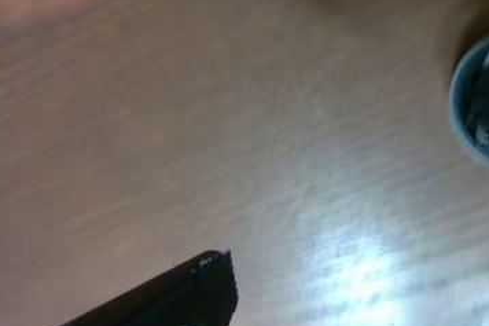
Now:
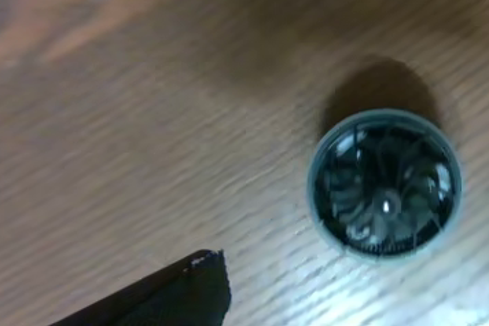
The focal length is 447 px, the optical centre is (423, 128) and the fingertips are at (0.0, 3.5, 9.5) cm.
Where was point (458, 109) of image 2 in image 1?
out of view
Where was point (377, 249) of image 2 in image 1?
out of view
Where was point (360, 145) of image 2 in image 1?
out of view
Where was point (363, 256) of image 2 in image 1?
[487, 158]
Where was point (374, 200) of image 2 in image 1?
out of view
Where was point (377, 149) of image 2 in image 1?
out of view
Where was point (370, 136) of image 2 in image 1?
out of view
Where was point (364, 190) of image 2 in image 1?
out of view
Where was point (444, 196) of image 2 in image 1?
out of view
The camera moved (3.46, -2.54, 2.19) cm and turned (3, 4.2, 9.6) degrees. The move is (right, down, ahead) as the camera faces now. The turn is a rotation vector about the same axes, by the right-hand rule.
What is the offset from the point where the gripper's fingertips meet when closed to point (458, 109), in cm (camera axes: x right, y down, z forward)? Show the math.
Match in image 1: out of view, so can't triangulate
Depth by eye ≈ 16.6 cm
Right of the camera = (x - centre x) · depth / focal length = (458 - 423) · 16.6 / 447 = 1.3 cm
Down from the camera = (y - centre y) · depth / focal length = (109 - 128) · 16.6 / 447 = -0.7 cm
From the fingertips = (right, down, depth) - fingertips = (1.3, -0.7, 16.6) - (0.0, 3.5, 9.5) = (1.3, -4.2, 7.1) cm
Between the fingers? no
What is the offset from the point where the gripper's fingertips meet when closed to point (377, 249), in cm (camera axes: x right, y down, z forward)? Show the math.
Match in image 1: out of view, so can't triangulate
Depth by eye ≈ 14.9 cm
Right of the camera = (x - centre x) · depth / focal length = (377 - 423) · 14.9 / 447 = -1.5 cm
Down from the camera = (y - centre y) · depth / focal length = (249 - 128) · 14.9 / 447 = 4.0 cm
From the fingertips = (right, down, depth) - fingertips = (-1.5, 4.0, 14.9) - (0.0, 3.5, 9.5) = (-1.5, 0.5, 5.4) cm
Between the fingers? no
